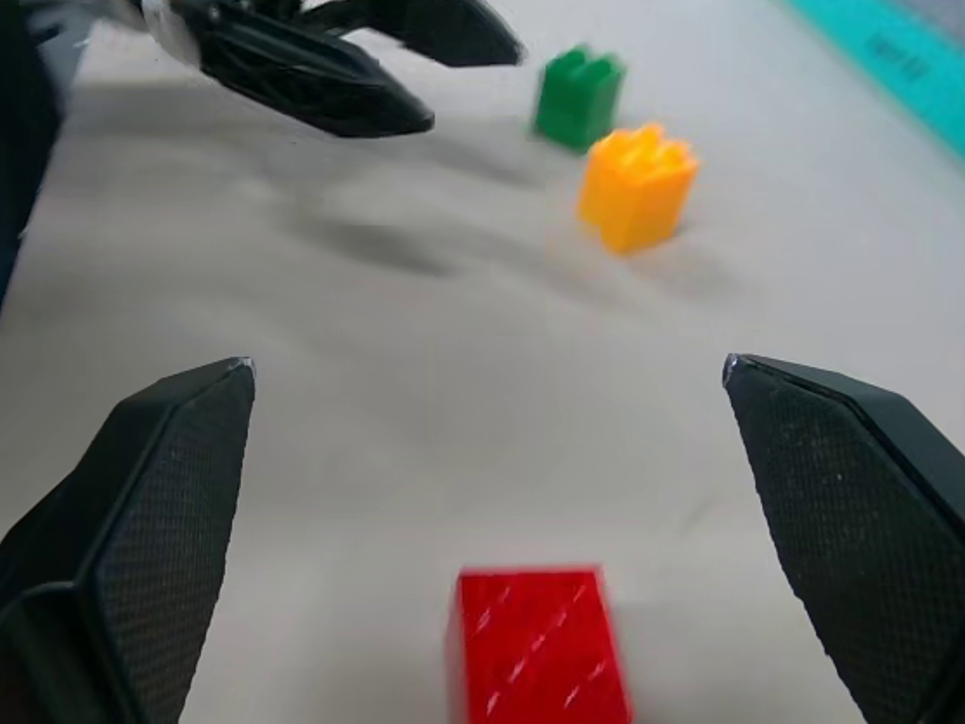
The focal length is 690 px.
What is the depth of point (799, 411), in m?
0.08
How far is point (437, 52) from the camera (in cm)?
27.3
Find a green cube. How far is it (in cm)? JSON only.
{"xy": [579, 92], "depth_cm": 29.5}
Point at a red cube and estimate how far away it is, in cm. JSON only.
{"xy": [532, 659], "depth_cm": 12.8}
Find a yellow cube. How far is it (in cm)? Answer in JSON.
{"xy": [640, 174], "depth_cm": 25.2}
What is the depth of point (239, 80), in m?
0.22
